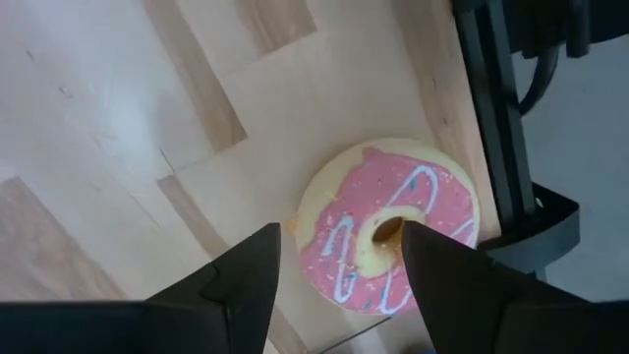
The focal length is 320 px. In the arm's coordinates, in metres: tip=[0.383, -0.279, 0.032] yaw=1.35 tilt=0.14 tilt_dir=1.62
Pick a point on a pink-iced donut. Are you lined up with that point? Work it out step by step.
Pink-iced donut: pixel (391, 180)
Where the gripper would land: (338, 220)
Gap right in the picture: about 0.020 m
Gap up in the picture: about 0.015 m
Picture right, in the arm's axes = (cos(yaw), sin(yaw)) = (cos(1.35), sin(1.35)) = (0.219, 0.976)
Picture up, in the arm's axes = (-sin(yaw), cos(yaw)) = (-0.976, 0.219)
Move = gap right * picture right + gap up * picture up = 0.020 * (0.219, 0.976) + 0.015 * (-0.976, 0.219) = (-0.010, 0.023) m
Target = tip + move = (0.383, -0.279) + (-0.010, 0.023) = (0.373, -0.256) m
Length of the move = sqrt((-0.010)^2 + 0.023^2) = 0.025 m
Lined up (within 0.02 m)? 0.025 >= 0.02, so no
